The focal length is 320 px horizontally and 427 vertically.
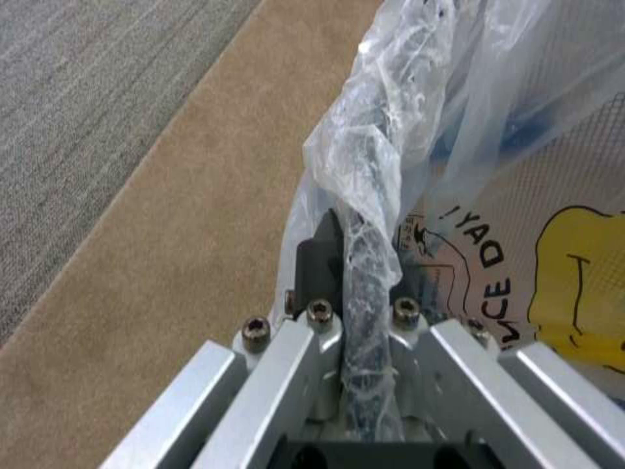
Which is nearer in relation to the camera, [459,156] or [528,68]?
[528,68]

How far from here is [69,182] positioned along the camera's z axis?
490 millimetres

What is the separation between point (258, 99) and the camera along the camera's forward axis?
0.67m

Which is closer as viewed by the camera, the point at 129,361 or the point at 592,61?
the point at 592,61

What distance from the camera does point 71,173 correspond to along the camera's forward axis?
497 mm

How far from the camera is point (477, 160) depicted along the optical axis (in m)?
0.21

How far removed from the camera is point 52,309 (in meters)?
0.41

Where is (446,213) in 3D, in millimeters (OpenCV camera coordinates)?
(101, -12, 241)

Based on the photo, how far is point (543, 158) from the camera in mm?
193

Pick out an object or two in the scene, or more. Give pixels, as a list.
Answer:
- bag (364, 150)

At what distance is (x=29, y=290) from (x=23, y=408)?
0.12 meters

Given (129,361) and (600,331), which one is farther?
(129,361)

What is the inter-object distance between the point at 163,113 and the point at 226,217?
0.669ft

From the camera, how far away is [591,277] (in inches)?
7.61

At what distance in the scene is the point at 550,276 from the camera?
21.1cm

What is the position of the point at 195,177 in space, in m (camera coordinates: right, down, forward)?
(-0.207, -0.075, 0.554)

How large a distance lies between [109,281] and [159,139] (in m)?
0.21

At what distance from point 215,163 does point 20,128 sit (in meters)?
0.30
